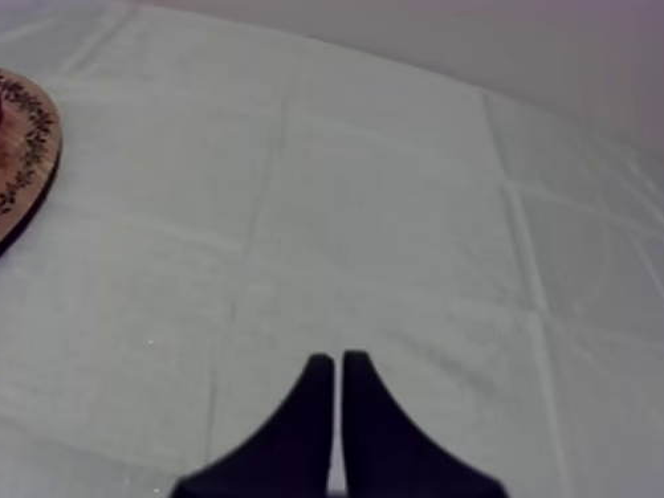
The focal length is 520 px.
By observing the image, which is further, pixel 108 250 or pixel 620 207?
pixel 620 207

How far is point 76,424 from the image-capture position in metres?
0.235

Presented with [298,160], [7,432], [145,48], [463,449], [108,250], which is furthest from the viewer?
[145,48]

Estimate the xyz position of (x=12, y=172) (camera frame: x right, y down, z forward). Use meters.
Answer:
(-0.244, -0.058, 0.335)

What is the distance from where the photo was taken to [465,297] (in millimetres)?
362

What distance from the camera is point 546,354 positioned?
338 millimetres

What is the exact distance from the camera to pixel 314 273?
1.133ft

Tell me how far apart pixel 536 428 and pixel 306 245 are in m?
0.198

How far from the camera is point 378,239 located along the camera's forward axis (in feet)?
1.254

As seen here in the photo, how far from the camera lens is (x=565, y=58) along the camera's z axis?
1.856 ft

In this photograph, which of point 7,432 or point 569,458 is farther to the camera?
point 569,458

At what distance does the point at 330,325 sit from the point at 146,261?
12.7 centimetres

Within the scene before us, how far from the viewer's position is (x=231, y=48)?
538 mm

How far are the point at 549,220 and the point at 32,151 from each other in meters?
0.453

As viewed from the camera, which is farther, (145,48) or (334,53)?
(334,53)

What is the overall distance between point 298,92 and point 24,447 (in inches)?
15.95

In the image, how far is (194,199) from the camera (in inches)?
14.59

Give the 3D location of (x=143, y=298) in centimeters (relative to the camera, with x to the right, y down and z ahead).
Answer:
(-11.6, 3.0, 30.2)

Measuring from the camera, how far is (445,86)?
1.918 feet

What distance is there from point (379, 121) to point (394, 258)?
0.603ft

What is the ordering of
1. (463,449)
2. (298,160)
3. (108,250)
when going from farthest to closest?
(298,160) → (108,250) → (463,449)

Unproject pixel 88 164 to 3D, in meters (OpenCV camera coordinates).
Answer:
(-0.194, -0.067, 0.373)

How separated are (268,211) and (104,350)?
0.161 metres
